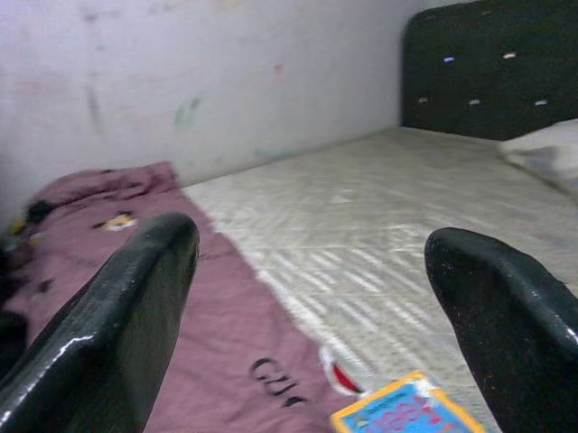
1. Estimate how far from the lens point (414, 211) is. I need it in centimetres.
That's 104.8 cm.
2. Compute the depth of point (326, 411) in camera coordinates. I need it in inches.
Estimated at 19.0 in.
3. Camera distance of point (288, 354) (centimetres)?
I'd say 56.6 cm.
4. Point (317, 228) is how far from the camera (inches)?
Around 39.4 in.
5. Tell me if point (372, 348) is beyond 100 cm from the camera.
No.
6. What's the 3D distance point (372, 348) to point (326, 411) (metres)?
About 0.153 m, straight-line.
